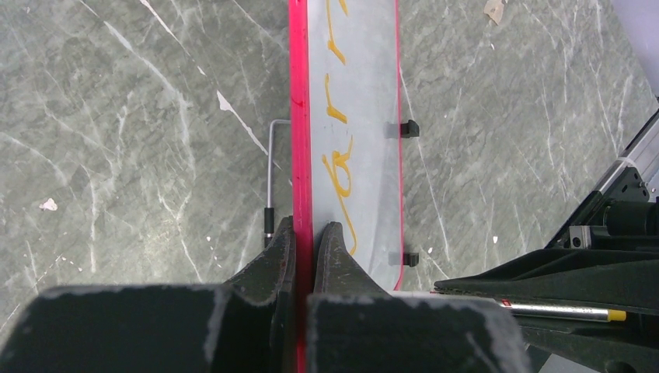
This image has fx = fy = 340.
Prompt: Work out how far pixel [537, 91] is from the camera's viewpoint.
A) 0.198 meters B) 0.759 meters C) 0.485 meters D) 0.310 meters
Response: C

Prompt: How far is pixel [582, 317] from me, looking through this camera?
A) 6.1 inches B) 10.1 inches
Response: A

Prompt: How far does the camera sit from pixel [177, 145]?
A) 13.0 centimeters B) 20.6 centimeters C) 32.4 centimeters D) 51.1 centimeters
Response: C

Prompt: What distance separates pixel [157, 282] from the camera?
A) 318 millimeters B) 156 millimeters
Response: A

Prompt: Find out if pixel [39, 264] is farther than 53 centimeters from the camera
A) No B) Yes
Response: A

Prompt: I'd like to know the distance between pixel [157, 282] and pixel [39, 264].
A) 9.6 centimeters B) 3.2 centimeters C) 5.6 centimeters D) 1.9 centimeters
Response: A

